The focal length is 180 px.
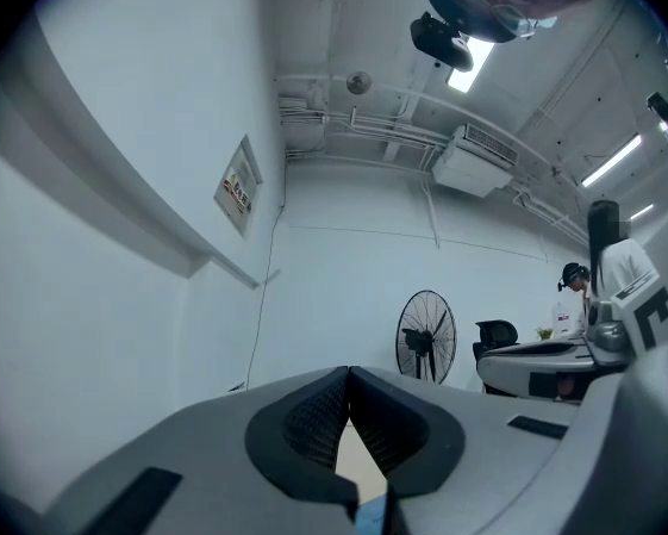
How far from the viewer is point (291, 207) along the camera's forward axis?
2.00m

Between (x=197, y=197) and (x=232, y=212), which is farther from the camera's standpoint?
(x=232, y=212)

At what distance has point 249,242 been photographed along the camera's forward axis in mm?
1291

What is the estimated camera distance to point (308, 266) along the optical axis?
178.6cm

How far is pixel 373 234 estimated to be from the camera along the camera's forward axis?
1957 mm

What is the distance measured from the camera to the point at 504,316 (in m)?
1.72

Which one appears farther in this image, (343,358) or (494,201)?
(494,201)

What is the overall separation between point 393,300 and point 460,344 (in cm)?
93.9

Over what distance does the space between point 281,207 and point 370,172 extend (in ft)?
4.17

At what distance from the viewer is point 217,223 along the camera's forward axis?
2.823 feet

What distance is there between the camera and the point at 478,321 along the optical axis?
168.6 centimetres

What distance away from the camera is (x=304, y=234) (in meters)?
1.90

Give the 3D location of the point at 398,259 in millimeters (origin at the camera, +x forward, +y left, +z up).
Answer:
(1879, -699, 96)

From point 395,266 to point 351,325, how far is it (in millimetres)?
786

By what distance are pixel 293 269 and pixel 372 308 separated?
2.819 ft

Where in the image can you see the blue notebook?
(369,528)

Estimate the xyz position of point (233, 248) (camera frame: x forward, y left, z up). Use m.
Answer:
(1.057, 0.627, 0.124)

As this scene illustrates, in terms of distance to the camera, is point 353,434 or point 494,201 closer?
point 353,434
